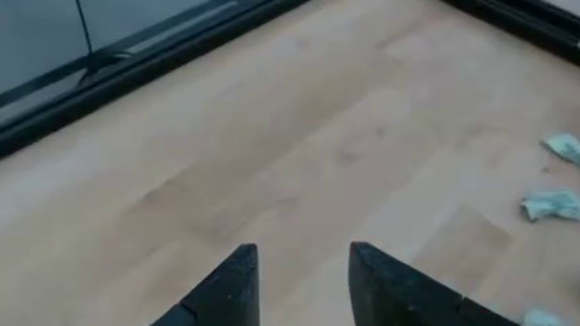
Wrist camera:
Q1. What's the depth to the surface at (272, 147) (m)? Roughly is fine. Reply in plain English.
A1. Along the camera's viewing axis, the surface at (272, 147) is 0.41m out.

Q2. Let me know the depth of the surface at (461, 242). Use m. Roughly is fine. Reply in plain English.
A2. The surface at (461, 242) appears at a camera distance of 0.37m.

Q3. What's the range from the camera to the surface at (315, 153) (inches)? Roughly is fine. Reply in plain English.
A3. The estimated depth of the surface at (315, 153) from the camera is 16in.

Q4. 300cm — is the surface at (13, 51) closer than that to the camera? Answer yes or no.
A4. yes

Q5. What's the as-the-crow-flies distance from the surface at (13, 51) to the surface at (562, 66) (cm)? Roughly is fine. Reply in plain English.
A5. The straight-line distance between the surface at (13, 51) and the surface at (562, 66) is 201cm.

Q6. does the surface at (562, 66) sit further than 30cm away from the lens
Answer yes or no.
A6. yes

